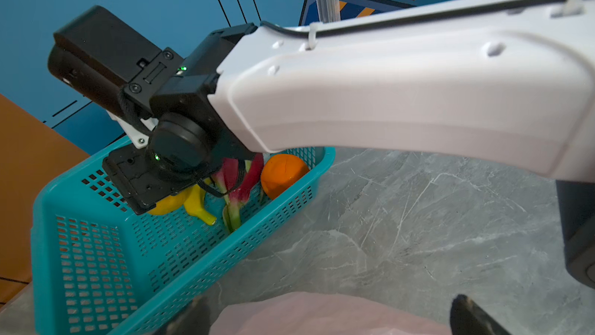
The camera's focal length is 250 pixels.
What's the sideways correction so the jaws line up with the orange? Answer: left: 2.4 inches
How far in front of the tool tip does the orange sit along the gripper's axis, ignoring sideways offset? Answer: 9.8 inches
